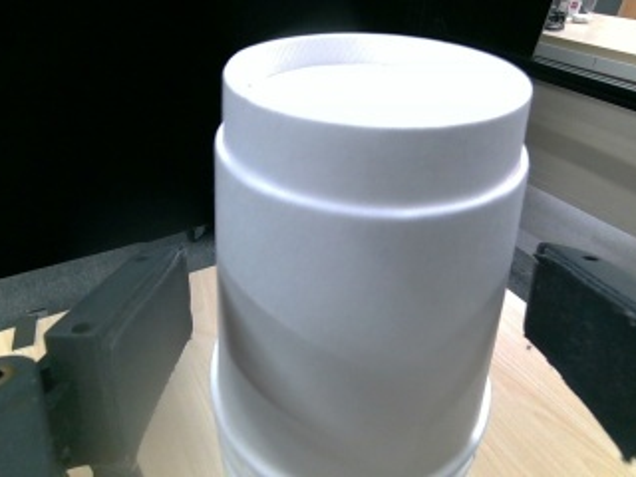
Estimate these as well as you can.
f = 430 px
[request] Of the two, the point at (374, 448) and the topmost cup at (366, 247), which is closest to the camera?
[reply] The nearer one is the topmost cup at (366, 247).
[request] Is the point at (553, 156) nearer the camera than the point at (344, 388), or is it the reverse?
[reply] The point at (344, 388) is closer.
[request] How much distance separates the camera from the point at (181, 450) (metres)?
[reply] Roughly 0.370 m from the viewpoint.
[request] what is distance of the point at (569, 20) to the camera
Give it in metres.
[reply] It's about 1.546 m away.
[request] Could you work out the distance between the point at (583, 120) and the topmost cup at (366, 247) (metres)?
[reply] About 1.583 m.
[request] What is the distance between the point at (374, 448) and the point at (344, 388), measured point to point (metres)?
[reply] Around 0.021 m.
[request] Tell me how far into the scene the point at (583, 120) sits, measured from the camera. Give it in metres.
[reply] It's 1.370 m away.
